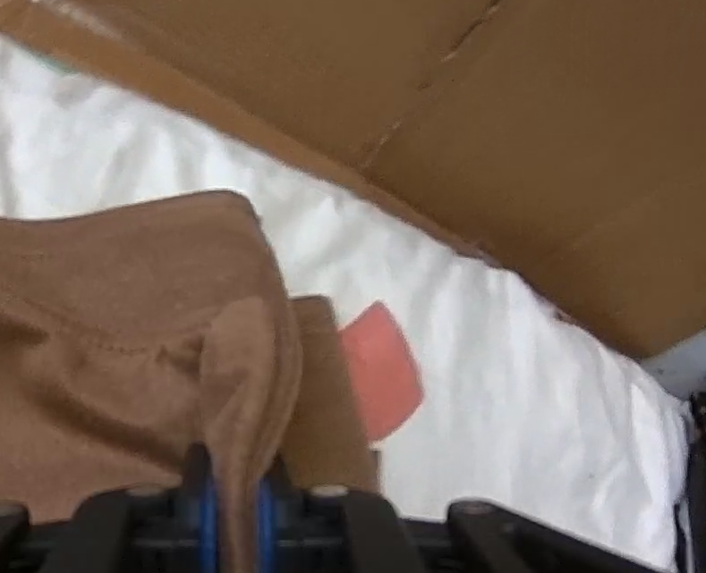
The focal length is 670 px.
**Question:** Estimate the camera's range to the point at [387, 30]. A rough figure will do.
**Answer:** Its depth is about 31 centimetres.

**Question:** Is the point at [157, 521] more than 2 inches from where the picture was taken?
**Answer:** yes

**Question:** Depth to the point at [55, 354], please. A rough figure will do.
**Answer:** 15 centimetres from the camera.

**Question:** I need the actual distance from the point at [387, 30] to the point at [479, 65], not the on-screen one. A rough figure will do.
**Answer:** Looks like 5 centimetres.

